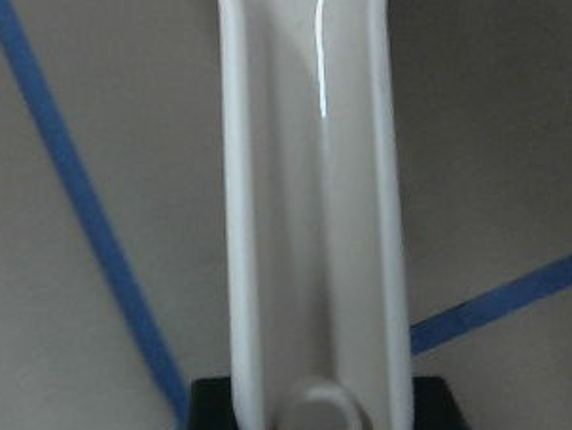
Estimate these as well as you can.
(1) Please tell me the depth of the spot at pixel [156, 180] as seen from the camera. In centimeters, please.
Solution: 32 cm.
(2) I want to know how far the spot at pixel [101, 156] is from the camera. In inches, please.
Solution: 13 in.
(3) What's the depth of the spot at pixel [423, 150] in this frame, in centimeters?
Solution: 32 cm.
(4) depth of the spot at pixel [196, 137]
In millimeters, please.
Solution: 321 mm.
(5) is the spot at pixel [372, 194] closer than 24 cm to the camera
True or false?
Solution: True.
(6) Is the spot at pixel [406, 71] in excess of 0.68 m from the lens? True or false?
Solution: False.
